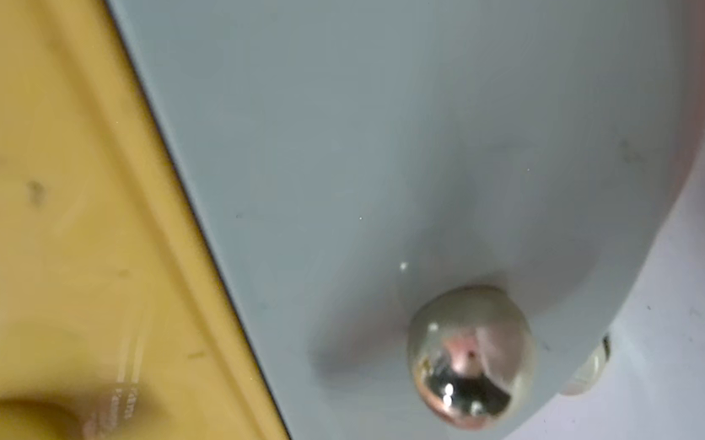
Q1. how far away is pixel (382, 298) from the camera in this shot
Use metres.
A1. roughly 0.093 meters

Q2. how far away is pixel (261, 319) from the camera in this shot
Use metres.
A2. roughly 0.091 meters

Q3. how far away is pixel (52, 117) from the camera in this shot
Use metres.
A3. roughly 0.065 meters

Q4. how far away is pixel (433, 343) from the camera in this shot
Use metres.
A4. roughly 0.093 meters

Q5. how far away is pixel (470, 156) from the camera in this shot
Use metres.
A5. roughly 0.076 meters

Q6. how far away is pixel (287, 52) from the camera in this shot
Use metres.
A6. roughly 0.062 meters

